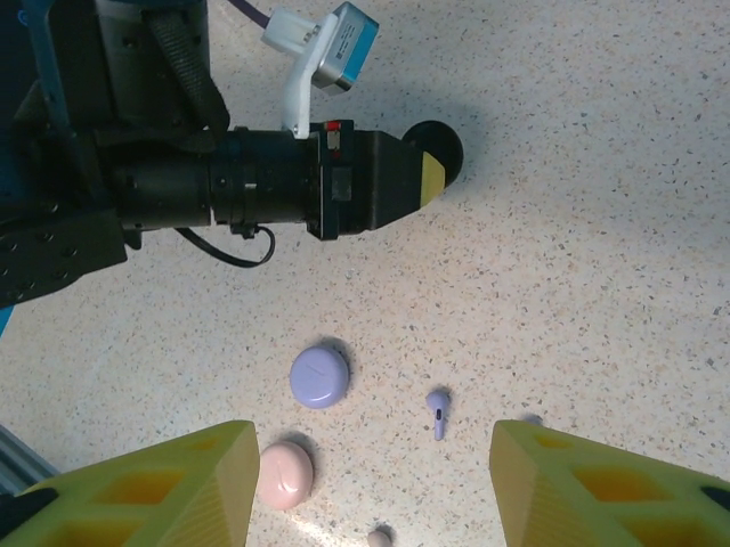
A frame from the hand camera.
The distance from the fingertips to the pink case @ 285,474 is 278 mm.
Relative to the gripper, the lavender case @ 318,375 is on the left.
Laterally, the lavender earbud lies away from the gripper tips by 47 mm right.
Along the tool axis, the lavender case @ 318,375 sits beyond the tool tip by 209 mm.
Along the gripper's pointing direction, the lavender earbud lies ahead of the fingertips by 167 mm.
